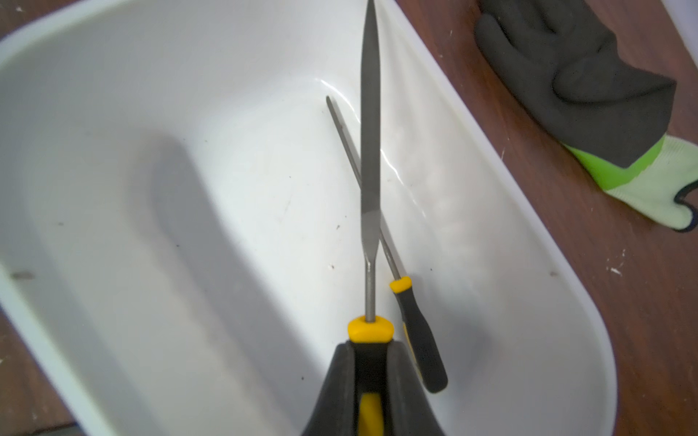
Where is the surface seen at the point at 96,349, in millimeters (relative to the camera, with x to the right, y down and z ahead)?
(-81, 38, 76)

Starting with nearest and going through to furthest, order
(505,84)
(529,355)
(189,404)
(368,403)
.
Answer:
(368,403) < (189,404) < (529,355) < (505,84)

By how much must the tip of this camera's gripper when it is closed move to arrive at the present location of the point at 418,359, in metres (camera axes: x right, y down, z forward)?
(0.033, 0.022, 0.041)

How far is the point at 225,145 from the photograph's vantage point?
15.0cm

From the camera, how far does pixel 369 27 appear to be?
0.103 metres

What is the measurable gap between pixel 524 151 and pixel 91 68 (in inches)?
9.97

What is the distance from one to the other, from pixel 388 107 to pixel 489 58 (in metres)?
0.108

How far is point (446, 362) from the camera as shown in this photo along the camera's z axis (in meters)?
0.148

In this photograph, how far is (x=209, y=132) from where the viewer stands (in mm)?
145

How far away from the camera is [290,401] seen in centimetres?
13.4

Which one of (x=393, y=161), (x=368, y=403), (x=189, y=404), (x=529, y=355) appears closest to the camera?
(x=368, y=403)

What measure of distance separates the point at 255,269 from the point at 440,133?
12.3cm

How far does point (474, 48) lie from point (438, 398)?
239 mm

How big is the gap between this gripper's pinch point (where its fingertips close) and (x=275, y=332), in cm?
6.6

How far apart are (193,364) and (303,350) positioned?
54mm

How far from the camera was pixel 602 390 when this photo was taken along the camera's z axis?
10.0cm

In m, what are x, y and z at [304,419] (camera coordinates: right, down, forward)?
(-0.030, 0.103, 0.134)

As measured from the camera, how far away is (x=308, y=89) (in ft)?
0.526

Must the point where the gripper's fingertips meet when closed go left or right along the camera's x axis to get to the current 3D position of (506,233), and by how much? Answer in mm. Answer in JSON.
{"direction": "right", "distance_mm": 69}

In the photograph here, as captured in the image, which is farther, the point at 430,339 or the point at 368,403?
the point at 430,339

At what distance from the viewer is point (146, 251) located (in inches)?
4.36

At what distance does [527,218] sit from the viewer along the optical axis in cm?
10.6

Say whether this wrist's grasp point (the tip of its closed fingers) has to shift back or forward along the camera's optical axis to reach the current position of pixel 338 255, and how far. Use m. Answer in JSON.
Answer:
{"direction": "forward", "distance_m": 0.057}

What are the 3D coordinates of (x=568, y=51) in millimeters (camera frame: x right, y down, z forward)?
(165, -124, 193)

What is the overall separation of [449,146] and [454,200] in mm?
28

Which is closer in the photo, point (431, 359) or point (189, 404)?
point (189, 404)

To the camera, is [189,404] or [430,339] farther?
[430,339]
